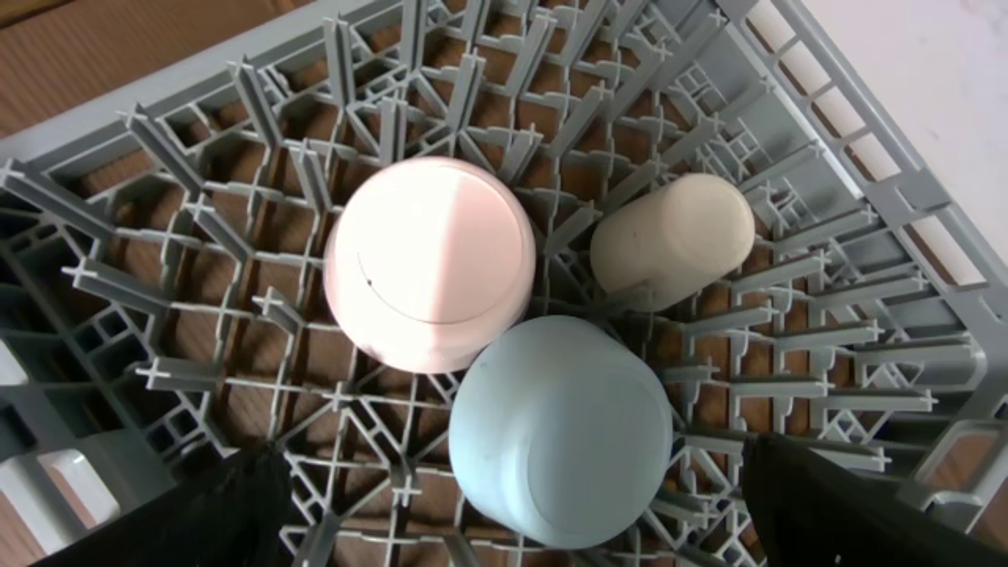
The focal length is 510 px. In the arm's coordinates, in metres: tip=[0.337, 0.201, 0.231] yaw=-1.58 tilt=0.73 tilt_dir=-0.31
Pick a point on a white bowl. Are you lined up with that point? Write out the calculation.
White bowl: pixel (429, 259)
Where the gripper would land if it went straight down: (409, 423)
Offset right in the picture ≈ -0.001 m
Offset up in the picture ≈ 0.080 m
Picture right, in the arm's axes = (cos(yaw), sin(yaw)) = (cos(-1.58), sin(-1.58)) = (-0.009, -1.000)
Picture up, in the arm's axes = (-sin(yaw), cos(yaw)) = (1.000, -0.009)
Move = offset right * picture right + offset up * picture up = -0.001 * (-0.009, -1.000) + 0.080 * (1.000, -0.009) = (0.080, 0.000) m
Goal = tip + move = (0.337, 0.201) + (0.080, 0.000) = (0.417, 0.201) m
Distance to move = sqrt(0.080^2 + 0.000^2) = 0.080 m
Lined up (within 0.02 m)? 0.080 >= 0.02, so no
